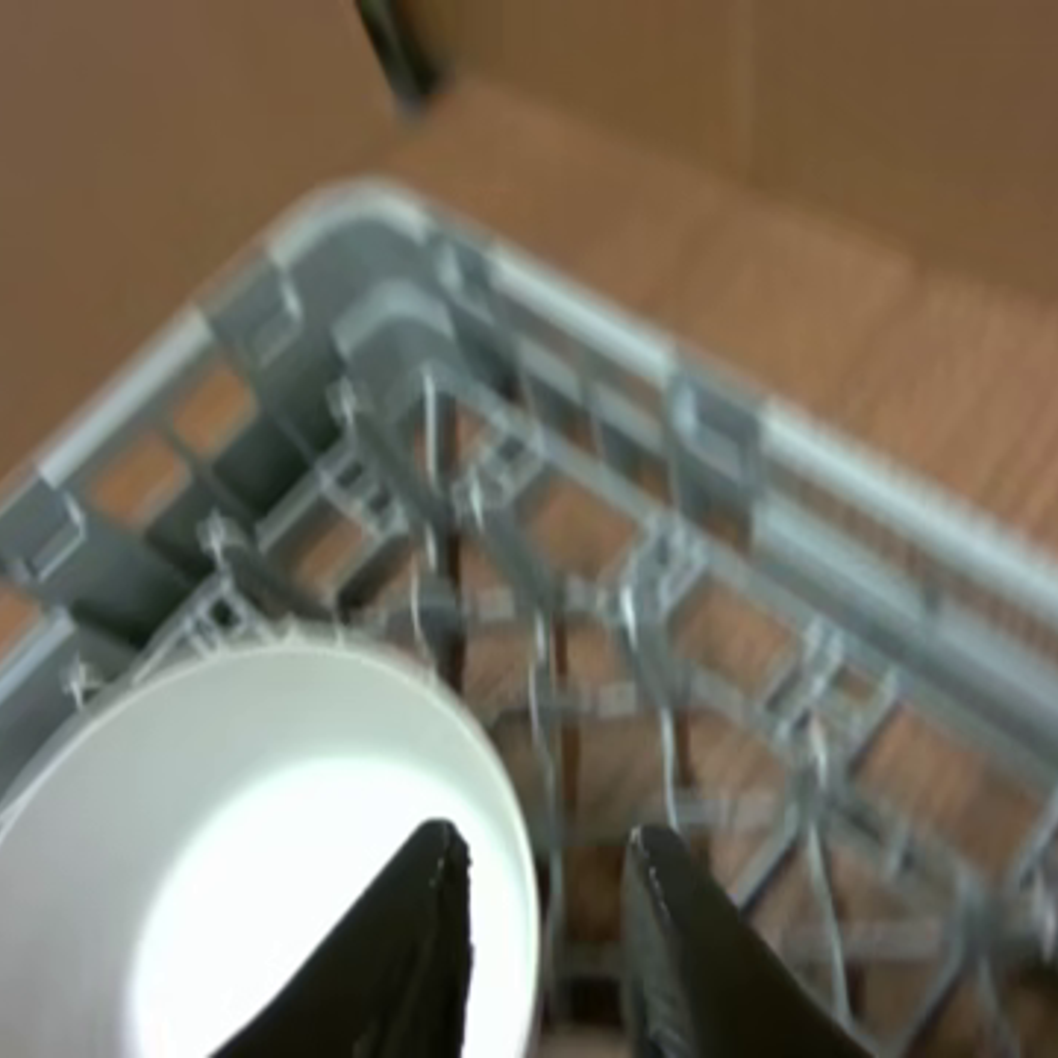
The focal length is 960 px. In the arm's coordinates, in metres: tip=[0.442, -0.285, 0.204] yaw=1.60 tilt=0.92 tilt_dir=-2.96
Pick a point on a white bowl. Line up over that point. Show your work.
White bowl: at (198, 880)
Going straight down, the gripper lands at: (678, 965)
Gap right in the image ~ -0.104 m
Gap up in the image ~ 0.014 m
Image right, in the arm's axes = (cos(yaw), sin(yaw)) = (cos(1.60), sin(1.60)) = (-0.029, 1.000)
Image up, in the arm's axes = (-sin(yaw), cos(yaw)) = (-1.000, -0.029)
Move = gap right * image right + gap up * image up = -0.104 * (-0.029, 1.000) + 0.014 * (-1.000, -0.029) = (-0.011, -0.104) m
Goal = tip + move = (0.442, -0.285) + (-0.011, -0.104) = (0.431, -0.389) m
Length of the move = sqrt((-0.011)**2 + (-0.104)**2) = 0.105 m
Lined up to begin with (within 0.02 m)? 0.105 >= 0.02, so no
